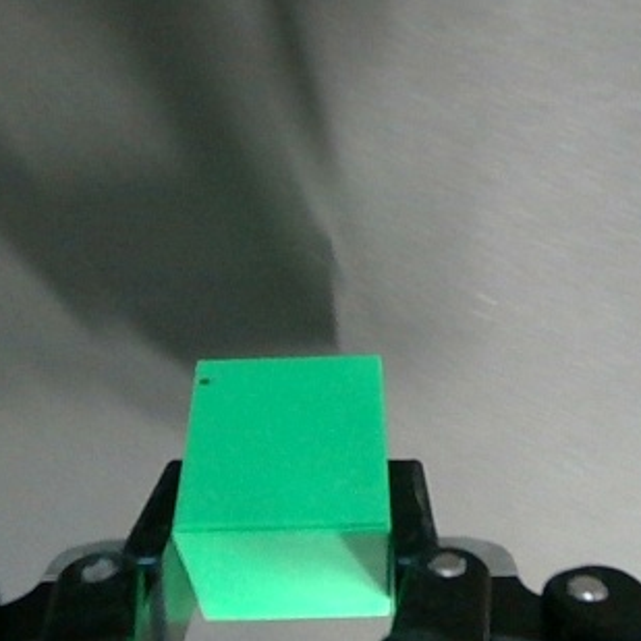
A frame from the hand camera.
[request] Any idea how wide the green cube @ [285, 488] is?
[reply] Approximately 3.4 centimetres.
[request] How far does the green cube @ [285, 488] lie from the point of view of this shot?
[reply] Approximately 12.8 centimetres.
